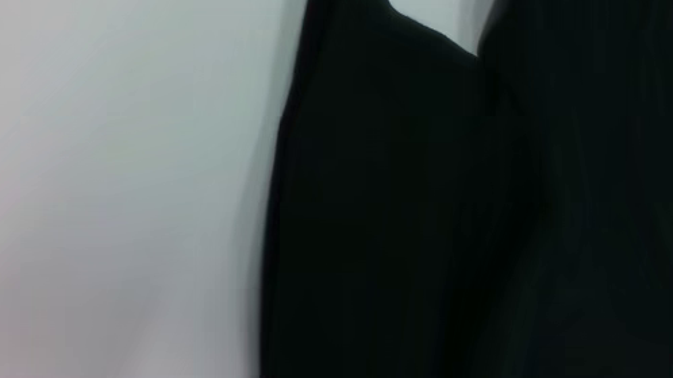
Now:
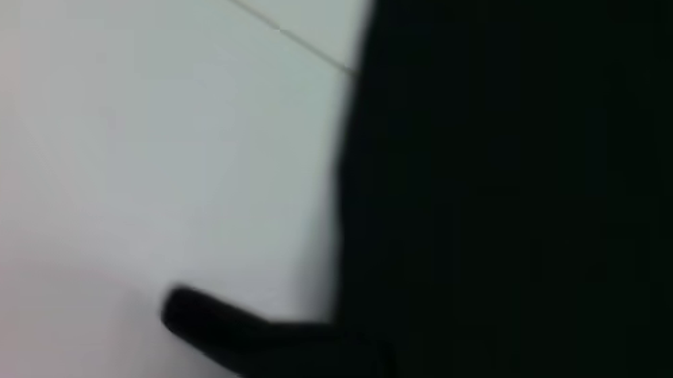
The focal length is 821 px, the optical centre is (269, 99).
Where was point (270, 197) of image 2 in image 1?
out of view
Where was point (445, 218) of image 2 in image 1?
out of view
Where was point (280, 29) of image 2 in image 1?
out of view
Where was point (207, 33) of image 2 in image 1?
out of view
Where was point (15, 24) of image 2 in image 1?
out of view
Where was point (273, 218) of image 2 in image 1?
out of view
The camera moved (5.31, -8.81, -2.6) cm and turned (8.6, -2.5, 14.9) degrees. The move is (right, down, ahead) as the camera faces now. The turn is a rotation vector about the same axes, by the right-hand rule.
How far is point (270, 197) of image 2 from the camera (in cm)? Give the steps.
Match in image 1: out of view, so can't triangulate
Estimated depth ≈ 31.8 cm
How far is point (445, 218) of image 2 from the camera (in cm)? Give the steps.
Match in image 1: out of view, so can't triangulate
Estimated depth ≈ 36.1 cm
